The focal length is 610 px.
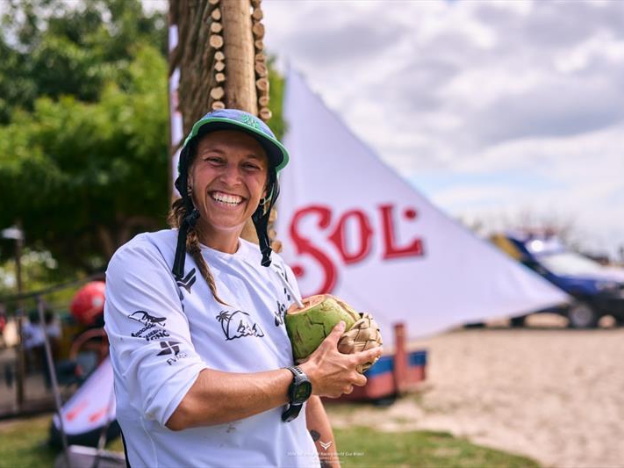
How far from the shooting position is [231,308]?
4.98 feet

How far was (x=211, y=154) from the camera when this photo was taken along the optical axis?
1.64 m

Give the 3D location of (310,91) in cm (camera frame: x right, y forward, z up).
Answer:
(-2, 770, 178)

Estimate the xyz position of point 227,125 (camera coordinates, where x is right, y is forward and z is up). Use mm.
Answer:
(-221, 1616, 285)

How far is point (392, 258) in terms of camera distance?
749 centimetres

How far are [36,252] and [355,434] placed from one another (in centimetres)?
1341

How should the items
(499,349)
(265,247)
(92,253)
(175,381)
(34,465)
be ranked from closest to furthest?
(175,381)
(265,247)
(34,465)
(499,349)
(92,253)

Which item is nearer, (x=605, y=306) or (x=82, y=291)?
(x=82, y=291)

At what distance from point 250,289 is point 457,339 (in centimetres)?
1399

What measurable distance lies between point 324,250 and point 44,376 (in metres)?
6.82

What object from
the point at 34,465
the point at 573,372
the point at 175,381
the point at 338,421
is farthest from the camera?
the point at 573,372

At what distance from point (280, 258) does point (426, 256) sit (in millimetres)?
5718

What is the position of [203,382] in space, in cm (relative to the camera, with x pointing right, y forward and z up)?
(-24, 135, -32)

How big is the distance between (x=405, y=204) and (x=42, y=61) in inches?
375

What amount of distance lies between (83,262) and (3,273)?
32.8 m

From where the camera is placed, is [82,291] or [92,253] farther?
[92,253]

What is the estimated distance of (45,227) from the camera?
38.4ft

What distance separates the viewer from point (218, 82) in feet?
7.80

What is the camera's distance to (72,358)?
890 cm

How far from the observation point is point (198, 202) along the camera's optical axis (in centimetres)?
165

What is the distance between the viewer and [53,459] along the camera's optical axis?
19.8 feet

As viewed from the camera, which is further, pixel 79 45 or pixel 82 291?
pixel 79 45

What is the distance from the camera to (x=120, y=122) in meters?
10.6
